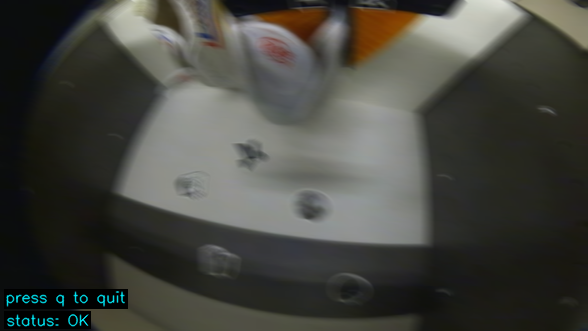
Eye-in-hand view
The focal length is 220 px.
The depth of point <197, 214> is 25 centimetres.
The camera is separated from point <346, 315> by 18 centimetres.
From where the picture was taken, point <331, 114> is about 33 centimetres away.
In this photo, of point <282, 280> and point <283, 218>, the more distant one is point <283, 218>.
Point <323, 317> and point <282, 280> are 7 centimetres apart.
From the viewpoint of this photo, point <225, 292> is 20 centimetres away.
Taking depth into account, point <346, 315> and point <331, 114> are 33 centimetres apart.
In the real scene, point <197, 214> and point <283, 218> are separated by 11 centimetres, point to point.
